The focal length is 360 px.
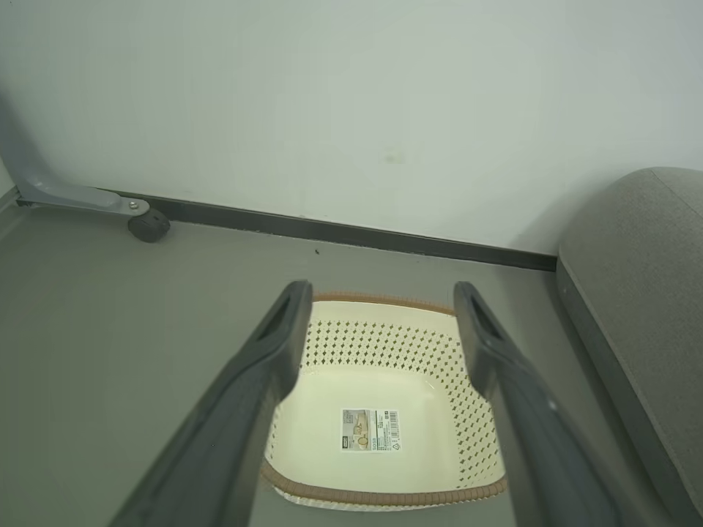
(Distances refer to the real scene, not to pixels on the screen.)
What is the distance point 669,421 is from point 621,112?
1.545ft

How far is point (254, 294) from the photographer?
0.614m

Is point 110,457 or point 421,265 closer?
point 110,457

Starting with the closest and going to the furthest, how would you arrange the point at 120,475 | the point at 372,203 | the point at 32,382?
the point at 120,475, the point at 32,382, the point at 372,203

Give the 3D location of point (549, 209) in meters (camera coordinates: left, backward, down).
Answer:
(-0.394, -0.671, -0.108)

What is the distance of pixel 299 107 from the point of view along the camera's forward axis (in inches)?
22.07

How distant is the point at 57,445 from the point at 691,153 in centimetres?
104.7

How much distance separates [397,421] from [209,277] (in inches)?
15.48

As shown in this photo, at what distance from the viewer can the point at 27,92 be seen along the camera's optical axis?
1.816 feet

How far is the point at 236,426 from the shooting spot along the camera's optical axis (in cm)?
6.7

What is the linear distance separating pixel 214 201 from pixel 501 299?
1.947 feet

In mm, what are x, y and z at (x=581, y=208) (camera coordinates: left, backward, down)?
(-457, -664, -111)

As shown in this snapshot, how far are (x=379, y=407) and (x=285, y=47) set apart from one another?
20.75 inches

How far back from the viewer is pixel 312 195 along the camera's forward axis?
66.7cm

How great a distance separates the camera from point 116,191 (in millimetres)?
672

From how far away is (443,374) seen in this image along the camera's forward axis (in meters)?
0.520

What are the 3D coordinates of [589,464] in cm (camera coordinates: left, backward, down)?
(-4.4, -5.9, 3.7)

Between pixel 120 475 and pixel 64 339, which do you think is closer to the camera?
pixel 120 475

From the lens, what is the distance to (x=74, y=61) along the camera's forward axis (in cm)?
52.4

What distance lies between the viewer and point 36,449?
15.98 inches

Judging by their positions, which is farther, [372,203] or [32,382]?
[372,203]

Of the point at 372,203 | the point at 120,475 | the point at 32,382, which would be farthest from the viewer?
the point at 372,203

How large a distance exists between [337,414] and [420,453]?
12.5 centimetres
